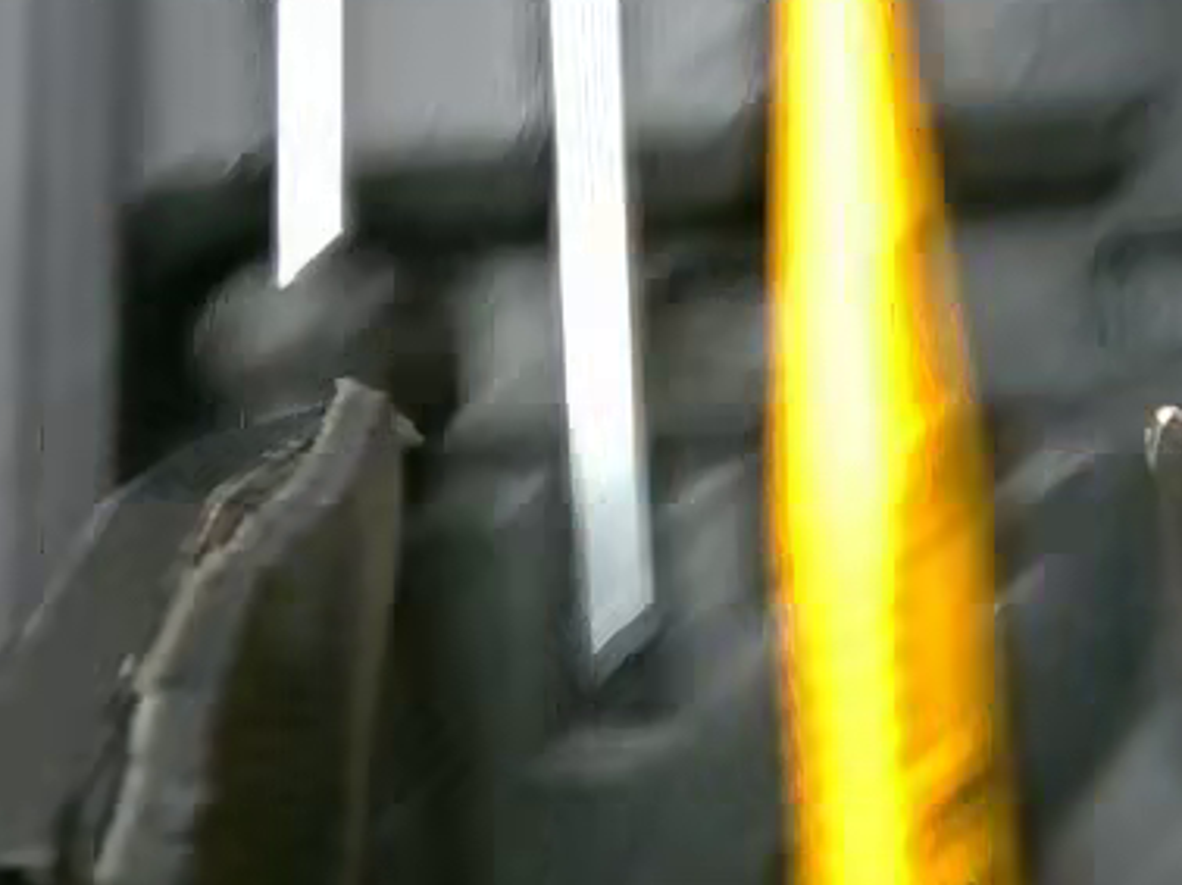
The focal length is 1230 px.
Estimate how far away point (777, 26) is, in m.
0.114
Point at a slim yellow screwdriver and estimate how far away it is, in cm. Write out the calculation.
Location: (880, 545)
Opposite edges: (768, 488), (990, 477)
Apparent span = √((990 - 768)² + (488 - 477)²) = 222 px
Real span ≈ 2.0 cm
Distance from the camera = focal length × real span / apparent span = 1230 × 2.0 / 222 = 11.1 cm
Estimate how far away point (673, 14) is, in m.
0.117
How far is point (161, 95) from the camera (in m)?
0.120
